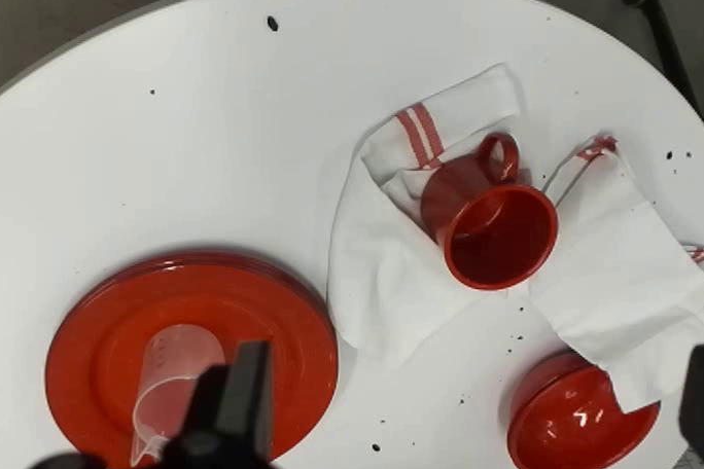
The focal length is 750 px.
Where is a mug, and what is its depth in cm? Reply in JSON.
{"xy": [490, 217], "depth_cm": 67.4}
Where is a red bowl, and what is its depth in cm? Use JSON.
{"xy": [572, 433], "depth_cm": 84.5}
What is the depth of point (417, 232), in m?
0.659
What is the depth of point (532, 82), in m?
0.607
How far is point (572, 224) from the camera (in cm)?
68.7
